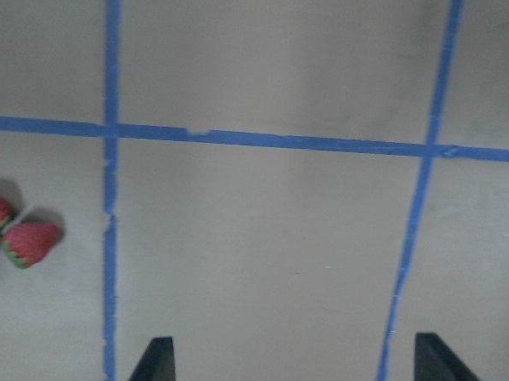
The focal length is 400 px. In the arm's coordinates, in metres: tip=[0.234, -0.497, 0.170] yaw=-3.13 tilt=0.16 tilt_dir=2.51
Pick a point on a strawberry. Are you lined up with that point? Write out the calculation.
Strawberry: at (26, 242)
Spot straight below the gripper: (253, 235)
Error right in the image ≈ -0.160 m
Error up in the image ≈ 0.012 m
Image right, in the arm's axes = (cos(yaw), sin(yaw)) = (cos(-3.13), sin(-3.13)) = (-1.000, -0.012)
Image up, in the arm's axes = (-sin(yaw), cos(yaw)) = (0.012, -1.000)
Move = error right · image right + error up · image up = -0.160 · (-1.000, -0.012) + 0.012 · (0.012, -1.000) = (0.160, -0.010) m
Target = tip + move = (0.234, -0.497) + (0.160, -0.010) = (0.394, -0.507) m
Length of the move = √(0.160² + (-0.010)²) = 0.160 m
Lined up (within 0.02 m)? 0.160 ≥ 0.02, so no
